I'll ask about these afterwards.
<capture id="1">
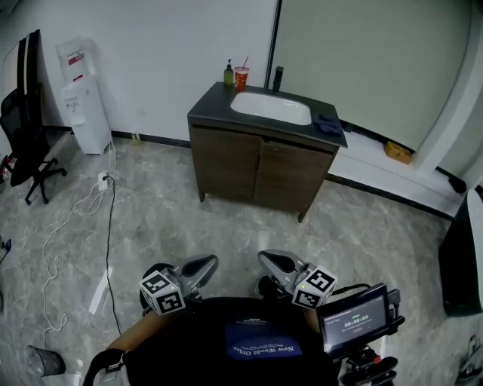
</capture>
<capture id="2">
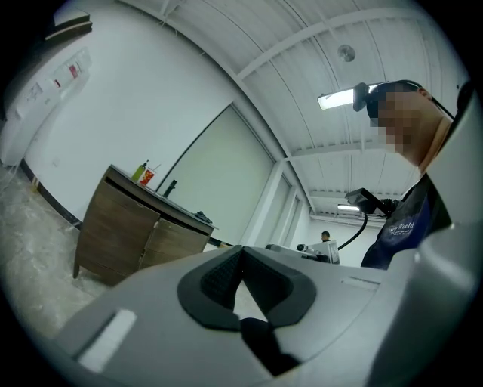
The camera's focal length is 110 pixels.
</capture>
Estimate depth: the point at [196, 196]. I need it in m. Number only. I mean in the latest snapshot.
1.45

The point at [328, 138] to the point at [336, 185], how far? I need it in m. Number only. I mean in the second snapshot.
1.64

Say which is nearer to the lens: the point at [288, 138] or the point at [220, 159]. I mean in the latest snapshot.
point at [220, 159]

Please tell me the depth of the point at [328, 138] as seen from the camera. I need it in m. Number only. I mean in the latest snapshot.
1.80

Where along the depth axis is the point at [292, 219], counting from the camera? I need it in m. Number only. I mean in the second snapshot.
3.46

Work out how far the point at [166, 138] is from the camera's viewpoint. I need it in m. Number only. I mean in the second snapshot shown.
1.02

